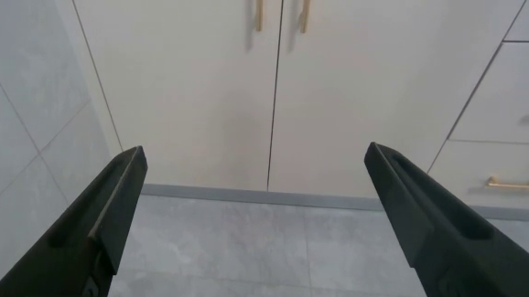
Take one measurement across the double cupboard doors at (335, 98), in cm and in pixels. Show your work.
Real span ~ 79.8 cm
Edge pixels: (106, 98), (467, 98)
Apparent span = 467 - 106 = 361 px
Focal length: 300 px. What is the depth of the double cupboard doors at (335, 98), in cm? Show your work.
Depth = focal length * real span / apparent span = 300 * 79.8 / 361 = 66.3 cm
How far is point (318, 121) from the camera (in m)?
0.707
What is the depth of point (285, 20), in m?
0.562
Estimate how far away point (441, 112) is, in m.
0.659
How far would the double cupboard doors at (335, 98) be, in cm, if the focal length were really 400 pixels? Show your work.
Depth = focal length * real span / apparent span = 400 * 79.8 / 361 = 88.4 cm
